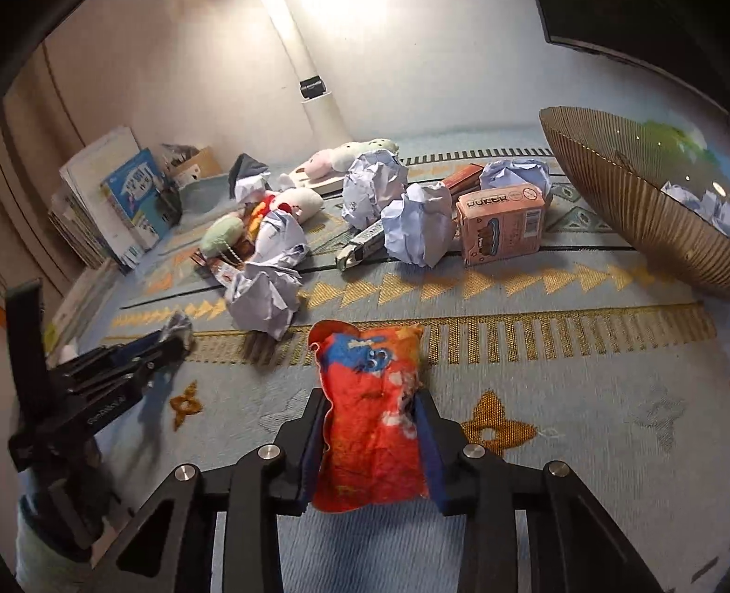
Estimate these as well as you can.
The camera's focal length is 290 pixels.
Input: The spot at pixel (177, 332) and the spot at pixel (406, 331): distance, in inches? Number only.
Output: 7.5
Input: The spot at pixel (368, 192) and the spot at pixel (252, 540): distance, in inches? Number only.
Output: 9.1
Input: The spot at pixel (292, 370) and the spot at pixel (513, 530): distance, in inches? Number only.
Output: 5.8
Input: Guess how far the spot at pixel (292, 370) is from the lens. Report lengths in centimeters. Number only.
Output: 16.6
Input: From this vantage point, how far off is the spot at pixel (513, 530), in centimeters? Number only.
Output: 4.0
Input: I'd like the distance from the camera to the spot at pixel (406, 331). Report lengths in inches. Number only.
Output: 5.2
